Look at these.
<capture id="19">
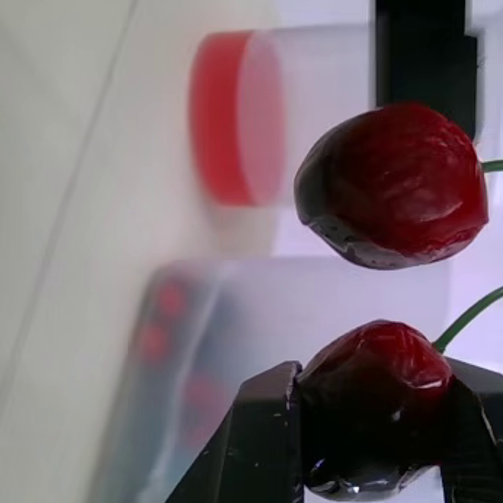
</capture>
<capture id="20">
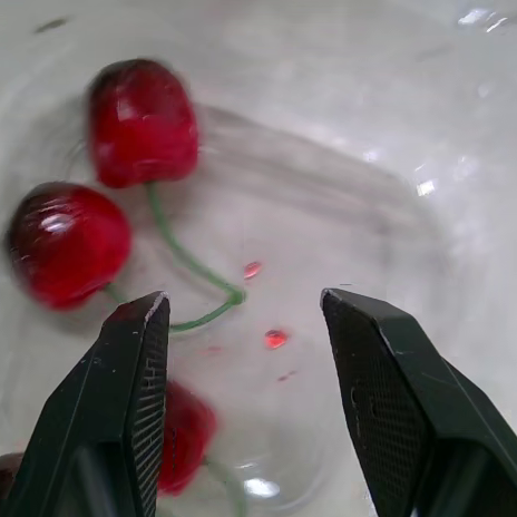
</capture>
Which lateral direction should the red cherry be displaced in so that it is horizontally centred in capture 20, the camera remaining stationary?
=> Right.
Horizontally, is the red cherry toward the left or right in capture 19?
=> Right.
